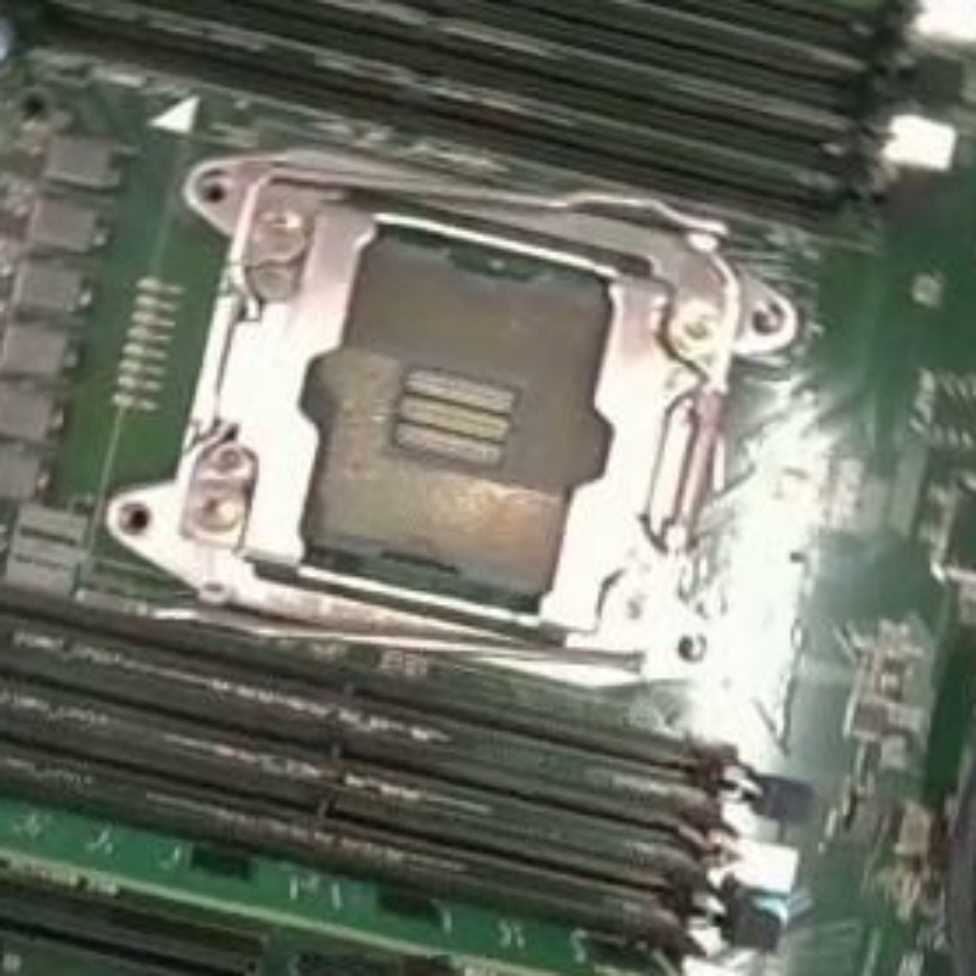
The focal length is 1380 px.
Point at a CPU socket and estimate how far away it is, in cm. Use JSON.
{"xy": [449, 435], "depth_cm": 22.8}
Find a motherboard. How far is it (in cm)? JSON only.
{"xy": [309, 390], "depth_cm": 22.8}
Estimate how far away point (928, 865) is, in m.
0.231
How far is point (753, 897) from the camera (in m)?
0.216
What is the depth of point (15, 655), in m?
0.226
